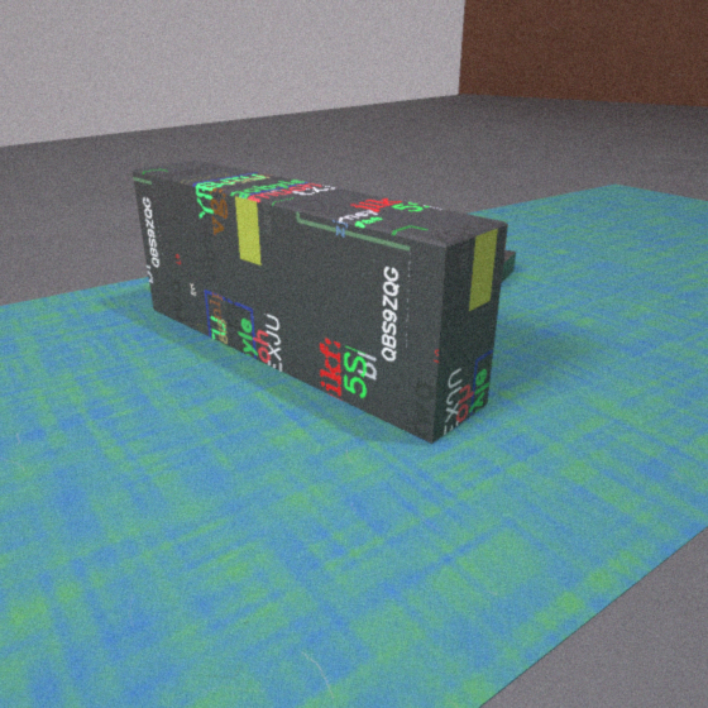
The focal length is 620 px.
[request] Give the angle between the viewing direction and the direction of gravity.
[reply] 63°
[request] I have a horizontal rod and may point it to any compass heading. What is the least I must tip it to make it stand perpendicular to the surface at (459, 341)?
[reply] 0°
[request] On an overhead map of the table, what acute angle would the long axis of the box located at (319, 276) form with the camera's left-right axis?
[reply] 42°
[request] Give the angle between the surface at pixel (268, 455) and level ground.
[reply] 0°
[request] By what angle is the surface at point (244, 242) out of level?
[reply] 90°
